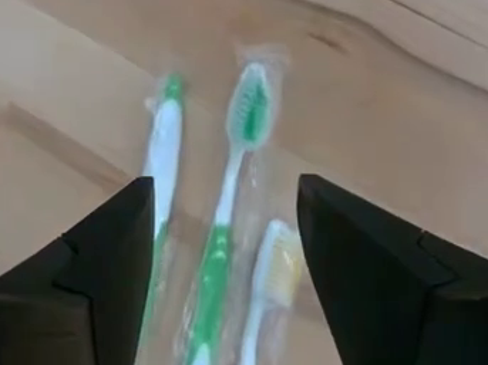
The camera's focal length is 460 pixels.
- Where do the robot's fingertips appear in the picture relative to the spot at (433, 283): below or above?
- Above
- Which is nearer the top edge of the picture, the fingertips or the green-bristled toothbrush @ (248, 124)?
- The green-bristled toothbrush @ (248, 124)
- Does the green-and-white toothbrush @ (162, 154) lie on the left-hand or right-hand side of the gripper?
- Left
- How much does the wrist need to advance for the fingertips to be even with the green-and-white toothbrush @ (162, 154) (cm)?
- About 8 centimeters
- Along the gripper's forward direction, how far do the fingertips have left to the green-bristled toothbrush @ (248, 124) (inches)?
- About 3 inches
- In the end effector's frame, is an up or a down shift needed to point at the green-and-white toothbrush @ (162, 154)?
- Down
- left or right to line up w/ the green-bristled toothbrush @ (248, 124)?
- Right
